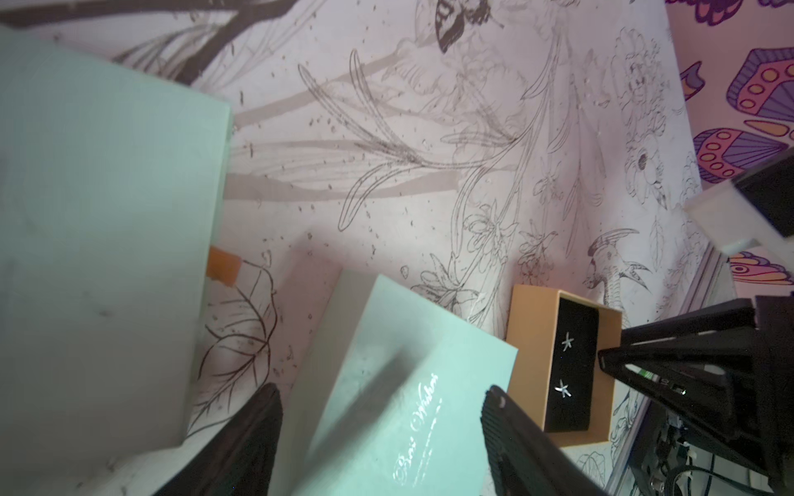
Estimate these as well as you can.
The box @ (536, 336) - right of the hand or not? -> yep
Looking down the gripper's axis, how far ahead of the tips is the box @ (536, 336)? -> ~70 millimetres
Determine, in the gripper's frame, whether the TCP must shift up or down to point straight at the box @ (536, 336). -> down
